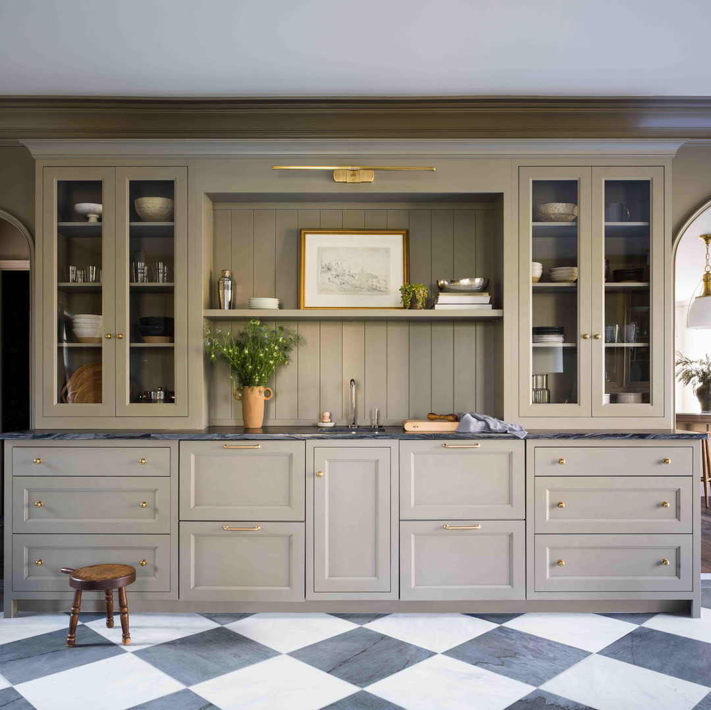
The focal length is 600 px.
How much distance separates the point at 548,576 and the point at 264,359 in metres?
1.78

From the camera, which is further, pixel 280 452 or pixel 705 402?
pixel 705 402

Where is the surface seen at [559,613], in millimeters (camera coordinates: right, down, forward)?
(991, 1257, 2904)

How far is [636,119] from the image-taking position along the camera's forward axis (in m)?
3.05

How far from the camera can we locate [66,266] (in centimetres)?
306

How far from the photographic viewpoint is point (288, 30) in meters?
2.43

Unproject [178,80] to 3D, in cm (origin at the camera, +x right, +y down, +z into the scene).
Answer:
(-84, -129, 281)

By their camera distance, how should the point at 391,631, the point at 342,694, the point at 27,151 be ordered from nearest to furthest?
the point at 342,694, the point at 391,631, the point at 27,151

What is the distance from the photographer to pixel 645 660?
7.98ft

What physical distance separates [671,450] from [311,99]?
8.07ft

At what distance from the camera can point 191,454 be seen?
2.89 metres

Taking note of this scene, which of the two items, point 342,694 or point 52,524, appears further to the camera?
point 52,524

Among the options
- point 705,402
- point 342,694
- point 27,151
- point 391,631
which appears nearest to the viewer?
point 342,694

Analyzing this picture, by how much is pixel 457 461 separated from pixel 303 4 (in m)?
2.06

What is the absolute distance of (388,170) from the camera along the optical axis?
310 centimetres

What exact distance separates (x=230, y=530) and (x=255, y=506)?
6.3 inches

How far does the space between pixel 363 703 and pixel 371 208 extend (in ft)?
7.91

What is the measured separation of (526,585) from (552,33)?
2457 millimetres

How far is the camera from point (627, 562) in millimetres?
2871

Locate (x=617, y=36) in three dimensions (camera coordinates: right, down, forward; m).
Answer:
(1.08, -1.31, 2.46)

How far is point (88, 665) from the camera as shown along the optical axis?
2.39 meters

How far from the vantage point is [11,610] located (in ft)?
9.37
